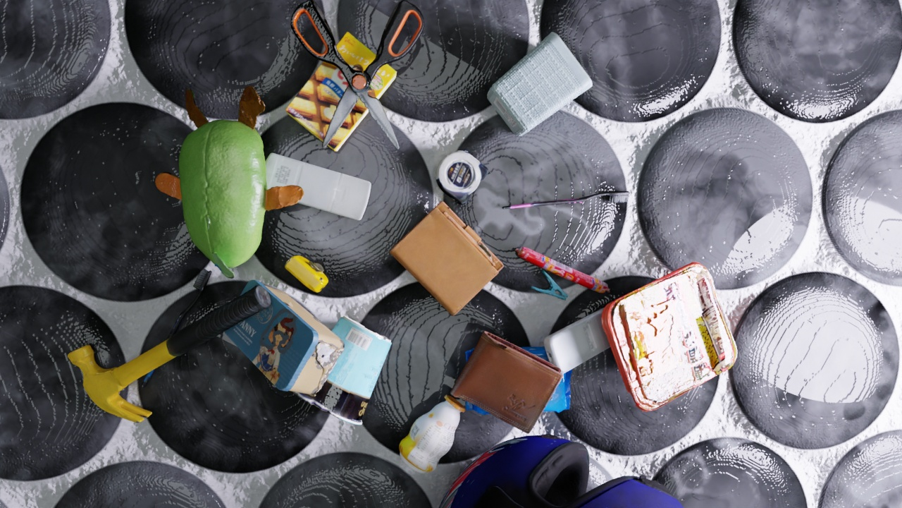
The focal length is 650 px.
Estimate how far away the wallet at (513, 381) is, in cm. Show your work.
Edges: (466, 362), (547, 403)
Physical size across the line of sight ≈ 12.3 cm
Size in pixels = sqrt((547 - 466)^2 + (403 - 362)^2) = 91 px
Distance from the camera = focal length * physical size / size in pixels = 650 * 12.3 / 91 = 87.9 cm
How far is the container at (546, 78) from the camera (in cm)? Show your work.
Edges: (498, 114), (574, 56)
Physical size across the line of sight ≈ 13.2 cm
Size in pixels = sqrt((574 - 498)^2 + (114 - 56)^2) = 96 px
Distance from the camera = focal length * physical size / size in pixels = 650 * 13.2 / 96 = 89.4 cm
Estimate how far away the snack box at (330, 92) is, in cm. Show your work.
Edges: (373, 52), (309, 132)
Physical size across the line of sight ≈ 14.2 cm
Size in pixels = sqrt((373 - 309)^2 + (132 - 52)^2) = 102 px
Distance from the camera = focal length * physical size / size in pixels = 650 * 14.2 / 102 = 90.5 cm
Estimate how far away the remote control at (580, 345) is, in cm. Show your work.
Edges: (549, 360), (604, 331)
Physical size across the line of sight ≈ 8.9 cm
Size in pixels = sqrt((604 - 549)^2 + (360 - 331)^2) = 62 px
Distance from the camera = focal length * physical size / size in pixels = 650 * 8.9 / 62 = 93.3 cm
